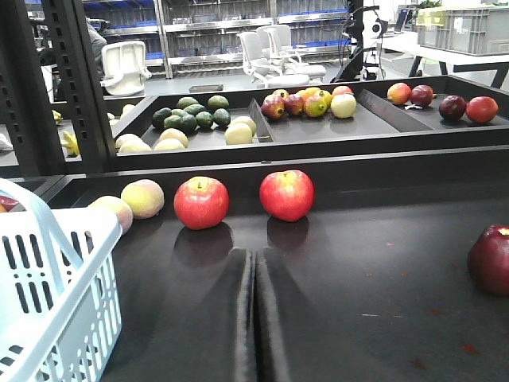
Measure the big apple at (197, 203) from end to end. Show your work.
Actual span ≈ 9.6 cm
Endpoints: (173, 203), (228, 203)
Span in the image = 228 - 173 = 55 px
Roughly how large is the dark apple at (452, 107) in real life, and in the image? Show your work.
Actual span ≈ 7.0 cm
Endpoints: (448, 119), (456, 96)
Span in the image = √((456 - 448)² + (119 - 96)²) = 24 px
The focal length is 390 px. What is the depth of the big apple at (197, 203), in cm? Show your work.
Depth = focal length · actual span / span in the image = 390 · 9.6 / 55 = 68.1 cm
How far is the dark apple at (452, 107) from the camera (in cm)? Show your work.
Depth = focal length · actual span / span in the image = 390 · 7.0 / 24 = 113.8 cm
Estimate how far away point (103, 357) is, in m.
0.422
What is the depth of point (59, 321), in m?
0.302
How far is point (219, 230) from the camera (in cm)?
70.3
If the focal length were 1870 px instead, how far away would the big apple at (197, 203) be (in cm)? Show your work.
Depth = focal length · actual span / span in the image = 1870 · 9.6 / 55 = 326.4 cm
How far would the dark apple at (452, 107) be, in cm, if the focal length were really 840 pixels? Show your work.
Depth = focal length · actual span / span in the image = 840 · 7.0 / 24 = 245.0 cm
